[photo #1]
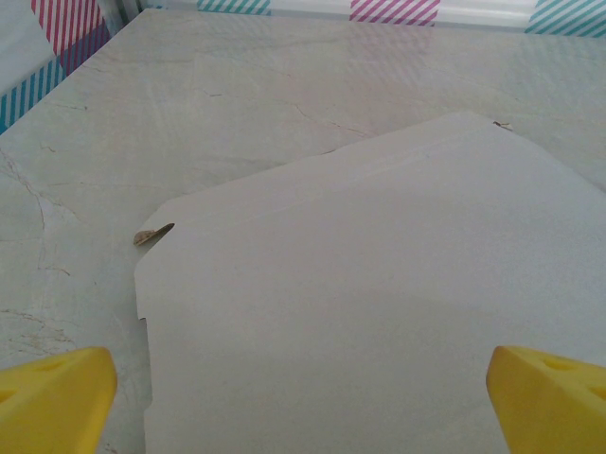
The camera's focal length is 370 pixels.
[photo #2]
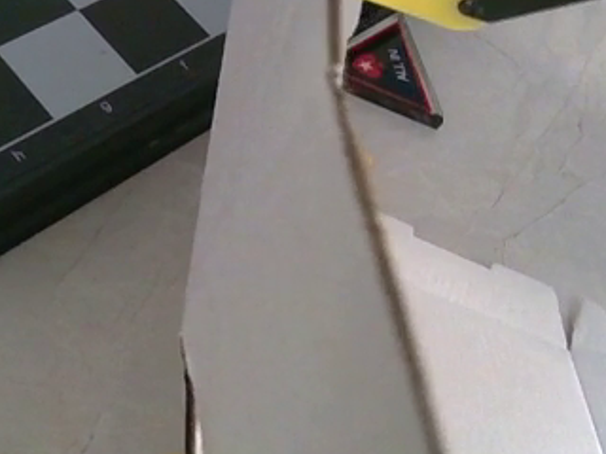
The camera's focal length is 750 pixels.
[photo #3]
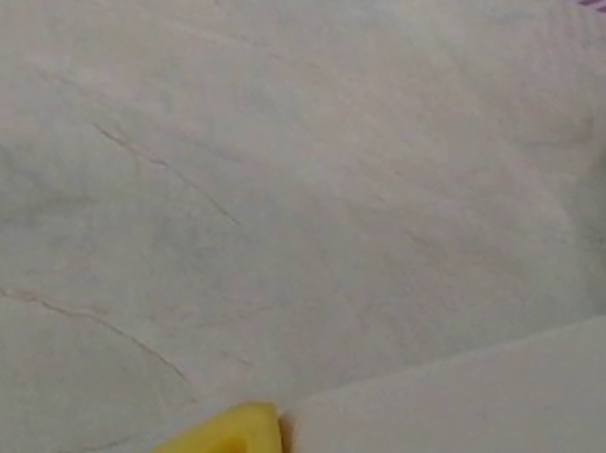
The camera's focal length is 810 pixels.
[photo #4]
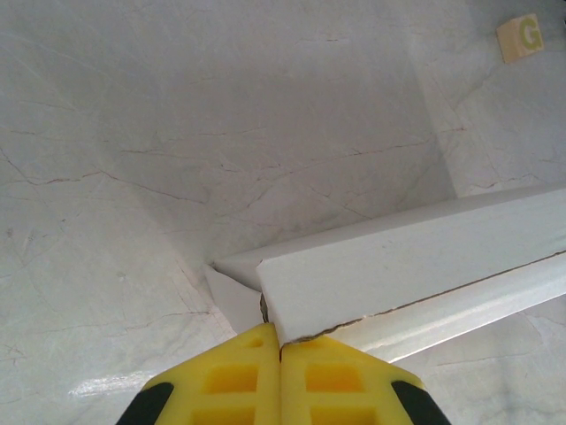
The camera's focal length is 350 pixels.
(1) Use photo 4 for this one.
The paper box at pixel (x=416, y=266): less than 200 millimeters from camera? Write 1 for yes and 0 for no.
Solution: 1
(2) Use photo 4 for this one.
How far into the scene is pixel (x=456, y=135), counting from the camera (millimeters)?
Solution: 272
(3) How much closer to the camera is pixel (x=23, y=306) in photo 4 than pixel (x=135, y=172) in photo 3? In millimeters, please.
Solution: 45
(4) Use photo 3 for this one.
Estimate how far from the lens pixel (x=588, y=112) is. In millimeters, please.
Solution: 367
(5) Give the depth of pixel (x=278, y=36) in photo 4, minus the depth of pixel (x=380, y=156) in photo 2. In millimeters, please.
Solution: -134
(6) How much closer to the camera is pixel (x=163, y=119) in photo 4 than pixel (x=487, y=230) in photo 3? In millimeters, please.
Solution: 73
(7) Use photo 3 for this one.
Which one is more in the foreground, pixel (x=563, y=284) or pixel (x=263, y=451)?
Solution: pixel (x=263, y=451)
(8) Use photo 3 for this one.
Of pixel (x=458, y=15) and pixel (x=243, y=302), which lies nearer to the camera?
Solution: pixel (x=243, y=302)
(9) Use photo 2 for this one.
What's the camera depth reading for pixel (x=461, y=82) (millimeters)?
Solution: 401
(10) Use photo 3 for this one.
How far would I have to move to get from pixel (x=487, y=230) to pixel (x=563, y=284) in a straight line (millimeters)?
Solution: 31
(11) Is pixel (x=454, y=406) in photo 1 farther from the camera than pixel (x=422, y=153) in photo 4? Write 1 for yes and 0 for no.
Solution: 0
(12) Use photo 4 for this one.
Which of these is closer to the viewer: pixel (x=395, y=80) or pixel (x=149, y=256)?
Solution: pixel (x=149, y=256)
